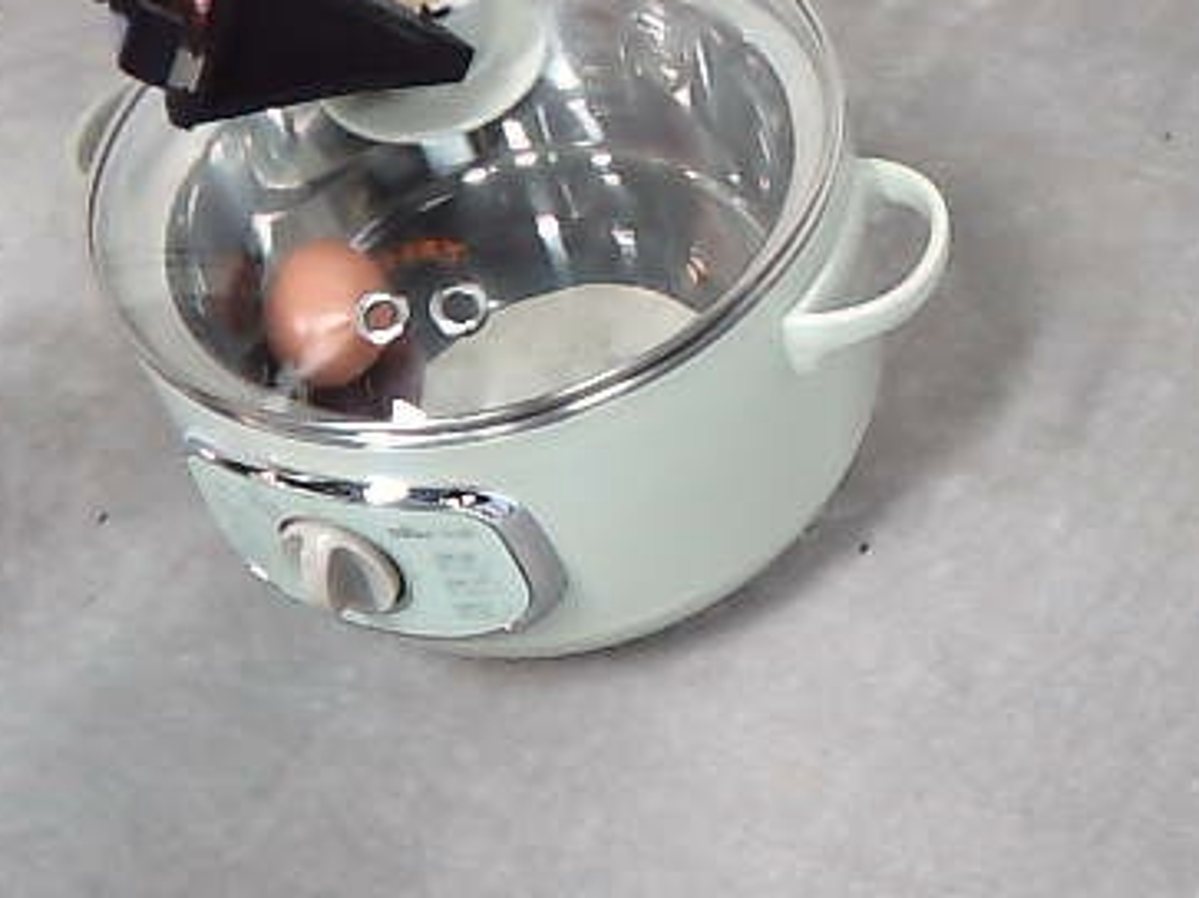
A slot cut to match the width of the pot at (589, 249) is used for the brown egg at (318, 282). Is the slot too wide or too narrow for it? too wide
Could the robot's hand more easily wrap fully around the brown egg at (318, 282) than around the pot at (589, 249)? yes
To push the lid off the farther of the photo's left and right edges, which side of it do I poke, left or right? left
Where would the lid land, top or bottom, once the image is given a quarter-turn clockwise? top
